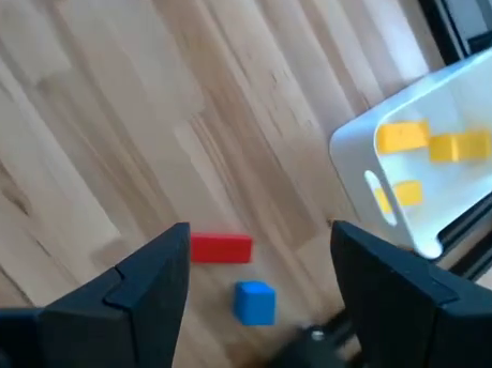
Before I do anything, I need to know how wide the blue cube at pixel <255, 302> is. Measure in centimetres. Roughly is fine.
roughly 4 cm

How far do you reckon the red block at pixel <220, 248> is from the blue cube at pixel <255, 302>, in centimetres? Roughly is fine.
roughly 6 cm

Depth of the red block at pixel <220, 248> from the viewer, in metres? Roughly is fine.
roughly 0.32 m

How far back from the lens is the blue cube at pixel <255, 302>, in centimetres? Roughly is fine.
roughly 32 cm

